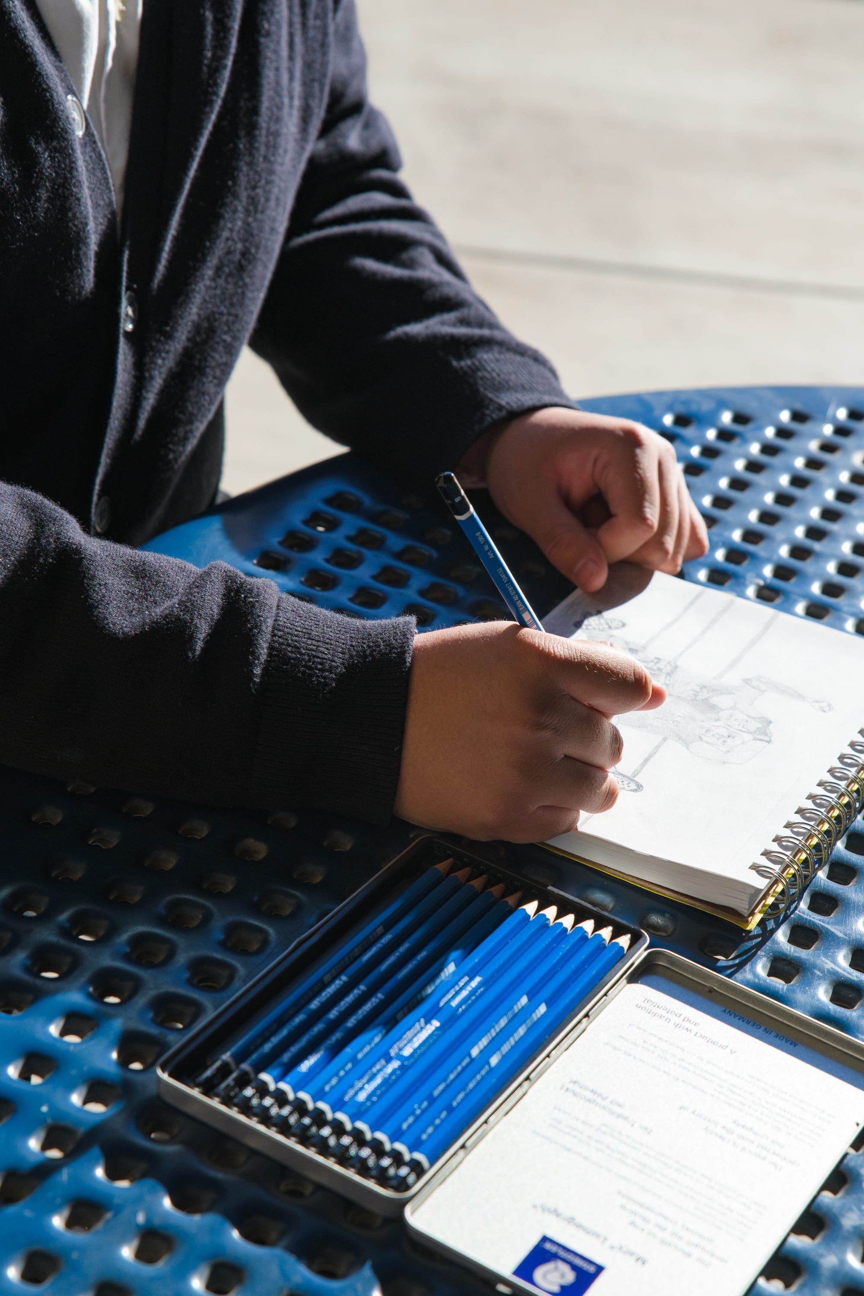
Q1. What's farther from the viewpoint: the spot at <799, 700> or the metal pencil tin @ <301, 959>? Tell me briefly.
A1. The spot at <799, 700>, it's more distant.

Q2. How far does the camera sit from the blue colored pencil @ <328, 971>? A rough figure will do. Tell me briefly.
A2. Maybe 79cm.

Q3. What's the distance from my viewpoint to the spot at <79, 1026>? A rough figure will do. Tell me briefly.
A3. It's roughly 78cm from the lens.

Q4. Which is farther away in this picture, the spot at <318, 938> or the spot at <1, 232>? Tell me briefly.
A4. Looks like the spot at <1, 232>.

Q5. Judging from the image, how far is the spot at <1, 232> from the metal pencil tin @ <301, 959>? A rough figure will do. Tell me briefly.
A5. I get 43cm.

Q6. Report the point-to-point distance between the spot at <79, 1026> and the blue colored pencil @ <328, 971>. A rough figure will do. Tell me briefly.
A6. About 10cm, straight-line.

